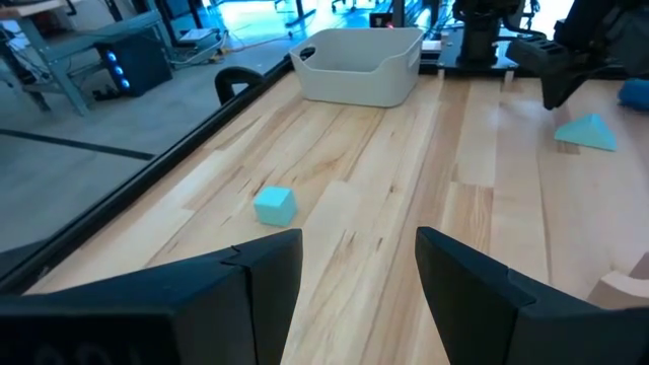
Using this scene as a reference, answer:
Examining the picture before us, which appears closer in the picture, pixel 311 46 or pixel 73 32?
pixel 311 46

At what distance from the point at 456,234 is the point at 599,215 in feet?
0.44

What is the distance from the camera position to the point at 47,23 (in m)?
2.62

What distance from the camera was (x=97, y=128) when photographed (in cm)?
256.4

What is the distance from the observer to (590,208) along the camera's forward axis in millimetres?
310

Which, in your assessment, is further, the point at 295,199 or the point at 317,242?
the point at 295,199

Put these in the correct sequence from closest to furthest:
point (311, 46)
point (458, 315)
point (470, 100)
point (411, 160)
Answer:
point (458, 315), point (411, 160), point (470, 100), point (311, 46)

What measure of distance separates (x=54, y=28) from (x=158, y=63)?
0.78m

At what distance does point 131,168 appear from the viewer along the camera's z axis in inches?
79.67

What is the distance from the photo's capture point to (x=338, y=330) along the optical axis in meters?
0.25

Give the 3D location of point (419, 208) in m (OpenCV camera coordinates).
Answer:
(0.094, 0.023, 0.339)

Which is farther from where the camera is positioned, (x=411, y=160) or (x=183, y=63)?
(x=183, y=63)

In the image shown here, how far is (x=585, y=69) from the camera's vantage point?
1.204 ft

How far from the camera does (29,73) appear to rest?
2896 millimetres

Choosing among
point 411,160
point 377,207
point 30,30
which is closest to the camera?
point 377,207

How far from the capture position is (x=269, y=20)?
4.12 metres

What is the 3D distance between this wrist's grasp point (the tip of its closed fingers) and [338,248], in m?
0.21

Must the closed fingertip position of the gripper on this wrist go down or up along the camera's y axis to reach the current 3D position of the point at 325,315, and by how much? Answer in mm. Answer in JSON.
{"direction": "down", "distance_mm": 85}

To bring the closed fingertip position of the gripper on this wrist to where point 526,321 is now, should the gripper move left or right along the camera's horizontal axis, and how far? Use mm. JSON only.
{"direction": "right", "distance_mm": 23}

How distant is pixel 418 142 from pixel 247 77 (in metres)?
0.35

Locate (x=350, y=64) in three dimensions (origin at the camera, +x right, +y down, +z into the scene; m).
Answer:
(0.042, -0.226, 0.612)

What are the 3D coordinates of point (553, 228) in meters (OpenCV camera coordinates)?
(0.206, 0.039, 0.298)

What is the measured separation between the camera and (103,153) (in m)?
2.22

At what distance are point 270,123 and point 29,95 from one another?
3735 millimetres

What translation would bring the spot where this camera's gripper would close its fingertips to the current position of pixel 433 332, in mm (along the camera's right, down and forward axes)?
(68, 89, 132)

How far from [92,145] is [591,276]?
9.325 feet

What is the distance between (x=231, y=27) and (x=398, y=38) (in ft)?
13.70
